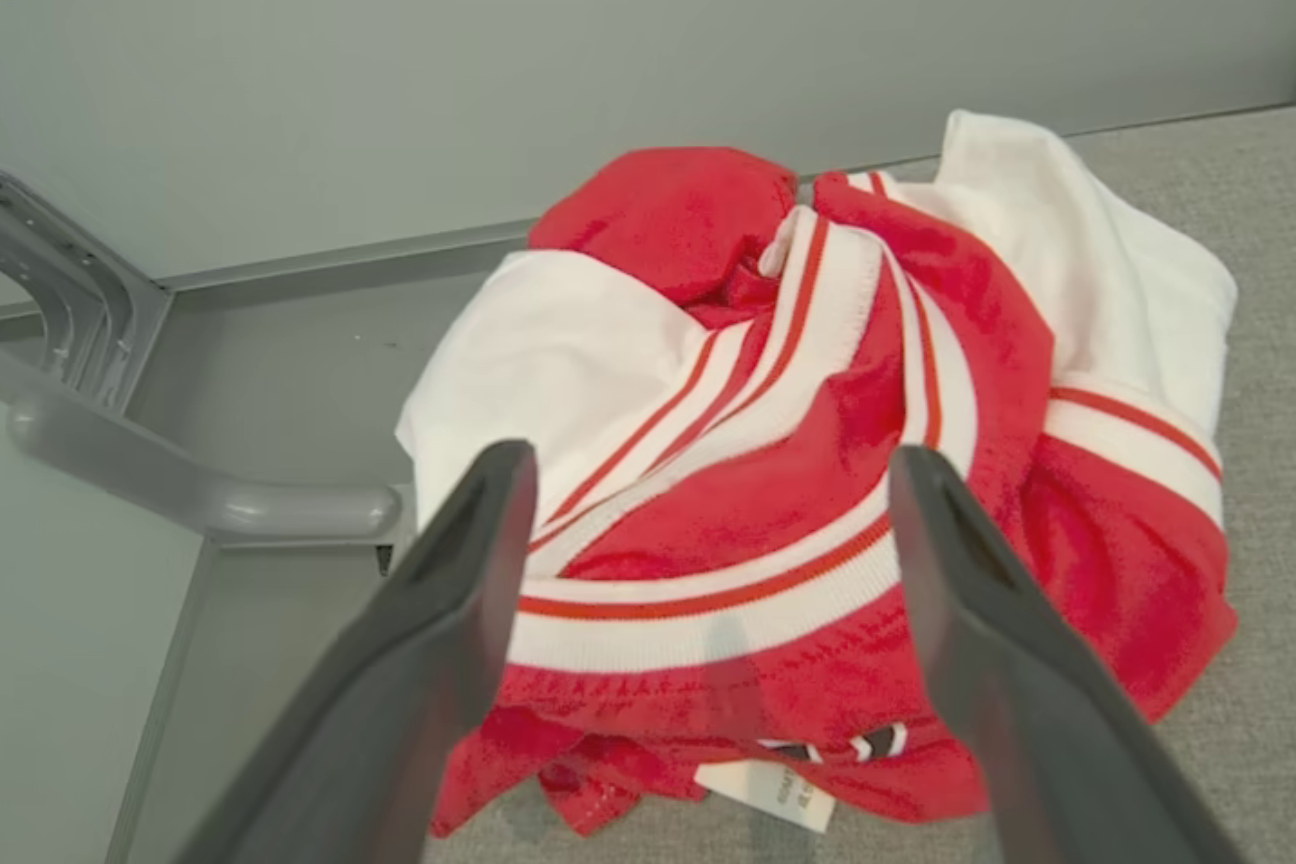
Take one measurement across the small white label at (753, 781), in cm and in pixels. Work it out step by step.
True size ≈ 2.9 cm
Edge pixels: (707, 764), (834, 812)
Size in pixels = √((834 - 707)² + (812 - 764)²) = 136 px
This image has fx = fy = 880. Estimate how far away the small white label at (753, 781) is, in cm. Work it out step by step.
Depth = focal length · true size / size in pixels = 880 · 2.9 / 136 = 18.8 cm
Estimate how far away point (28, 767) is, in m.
0.519
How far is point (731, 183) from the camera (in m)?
0.251
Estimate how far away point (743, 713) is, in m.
0.166
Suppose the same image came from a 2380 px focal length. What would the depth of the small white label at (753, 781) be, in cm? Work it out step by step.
Depth = focal length · true size / size in pixels = 2380 · 2.9 / 136 = 50.8 cm
